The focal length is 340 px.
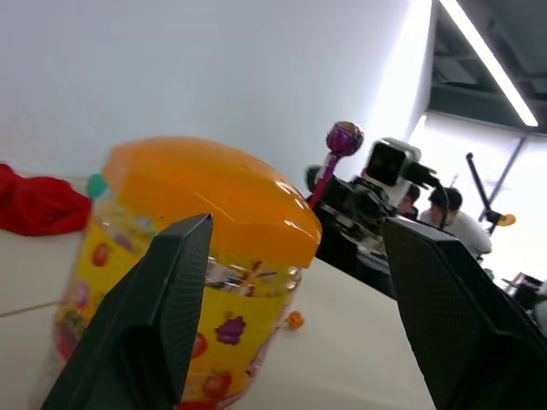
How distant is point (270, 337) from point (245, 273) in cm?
6.2

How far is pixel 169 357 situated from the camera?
0.210 feet

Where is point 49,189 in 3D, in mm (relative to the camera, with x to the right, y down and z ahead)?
(-323, -24, 479)

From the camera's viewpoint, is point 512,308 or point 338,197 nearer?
point 512,308

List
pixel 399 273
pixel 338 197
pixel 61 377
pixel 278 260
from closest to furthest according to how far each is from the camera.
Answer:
pixel 61 377
pixel 399 273
pixel 278 260
pixel 338 197

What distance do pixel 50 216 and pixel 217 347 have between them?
1.361 ft

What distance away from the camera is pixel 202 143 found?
0.598ft

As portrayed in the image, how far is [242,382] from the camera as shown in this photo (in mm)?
193

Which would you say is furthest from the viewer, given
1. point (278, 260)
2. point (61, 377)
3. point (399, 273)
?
point (278, 260)

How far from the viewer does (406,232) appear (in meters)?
0.086

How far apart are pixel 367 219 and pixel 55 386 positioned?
1.002 ft

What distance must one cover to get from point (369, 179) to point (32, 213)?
0.436 metres

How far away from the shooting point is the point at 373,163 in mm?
352

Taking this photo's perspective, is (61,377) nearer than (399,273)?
Yes

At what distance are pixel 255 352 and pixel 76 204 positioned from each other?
1.469ft

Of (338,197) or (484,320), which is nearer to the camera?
(484,320)

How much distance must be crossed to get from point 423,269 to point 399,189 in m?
0.284

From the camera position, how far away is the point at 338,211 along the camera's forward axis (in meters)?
0.326

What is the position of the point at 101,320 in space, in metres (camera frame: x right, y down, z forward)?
(-0.031, 0.020, 0.059)

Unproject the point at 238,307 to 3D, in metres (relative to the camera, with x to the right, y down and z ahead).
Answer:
(-0.017, 0.050, 0.166)

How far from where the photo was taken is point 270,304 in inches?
7.03

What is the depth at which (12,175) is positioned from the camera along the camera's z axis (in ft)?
1.540

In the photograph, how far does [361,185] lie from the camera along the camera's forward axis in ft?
1.120
